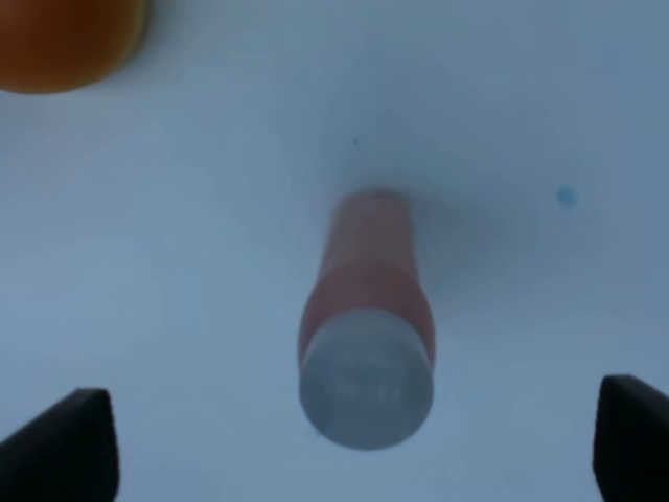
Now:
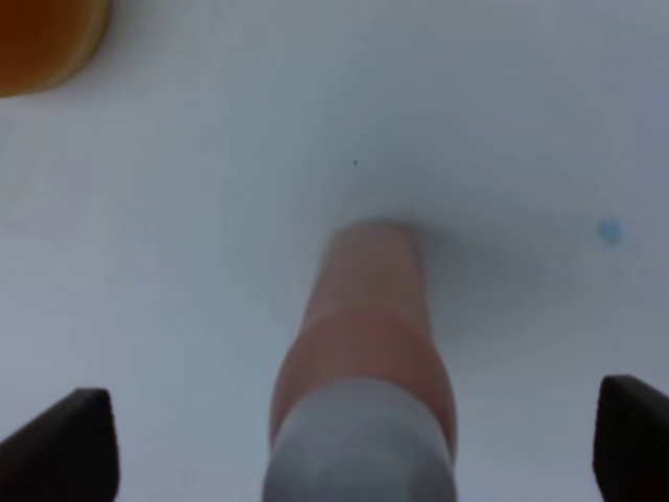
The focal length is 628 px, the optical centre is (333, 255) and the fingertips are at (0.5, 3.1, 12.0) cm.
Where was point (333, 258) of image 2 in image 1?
[339, 222]
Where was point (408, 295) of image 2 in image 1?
[398, 249]
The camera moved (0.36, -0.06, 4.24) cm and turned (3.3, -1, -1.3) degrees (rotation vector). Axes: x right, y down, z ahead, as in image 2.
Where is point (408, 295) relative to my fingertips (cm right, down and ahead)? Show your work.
In image 1: (398, 249)
Lens distortion: small
Corrected for the turn = (398, 249) rotated by (-3.3, 1, 1.3) degrees = (409, 287)
Shift in y = 287 − 295 = -8 px, too small to triangulate
Depth by eye ≈ 13.5 cm
Right of the camera = (x − centre x) × depth ÷ focal length = (408 − 333) × 13.5 ÷ 628 = 1.6 cm
Down from the camera = (y − centre y) × depth ÷ focal length = (295 − 255) × 13.5 ÷ 628 = 0.9 cm
From the fingertips = (right, down, depth) − fingertips = (1.6, 0.9, 13.5) − (0.5, 3.1, 12.0) = (1.1, -2.2, 1.5) cm
Between the fingers? no
